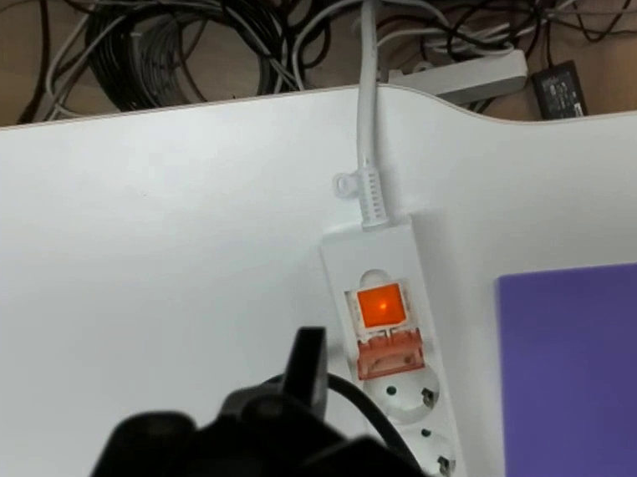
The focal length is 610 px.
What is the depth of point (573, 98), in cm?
100.8
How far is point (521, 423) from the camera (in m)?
0.366
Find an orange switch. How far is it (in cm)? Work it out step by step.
Position in the image: (381, 306)
Edge pixels: (360, 311), (403, 302)
Size in the image = √((403 - 360)² + (311 - 302)²) = 44 px
Real size ≈ 2.3 cm
Depth = focal length · real size / size in the image = 610 · 2.3 / 44 = 31.9 cm
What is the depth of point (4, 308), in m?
0.351
